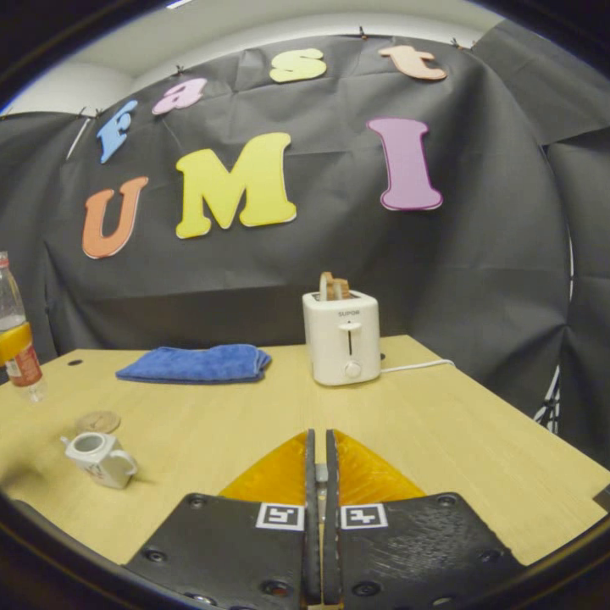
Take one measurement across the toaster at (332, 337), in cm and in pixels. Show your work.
True span ≈ 13.1 cm
Opposite edges: (306, 339), (379, 336)
Span in the image = √((379 − 306)² + (339 − 336)²) = 73 px
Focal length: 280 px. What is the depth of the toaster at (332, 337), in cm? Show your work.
Depth = focal length × true span ÷ span in the image = 280 × 13.1 ÷ 73 = 50.2 cm
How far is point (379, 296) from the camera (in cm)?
72.6
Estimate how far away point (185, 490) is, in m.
0.234
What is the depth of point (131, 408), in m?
0.418
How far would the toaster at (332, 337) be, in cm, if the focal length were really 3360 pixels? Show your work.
Depth = focal length × true span ÷ span in the image = 3360 × 13.1 ÷ 73 = 603.0 cm
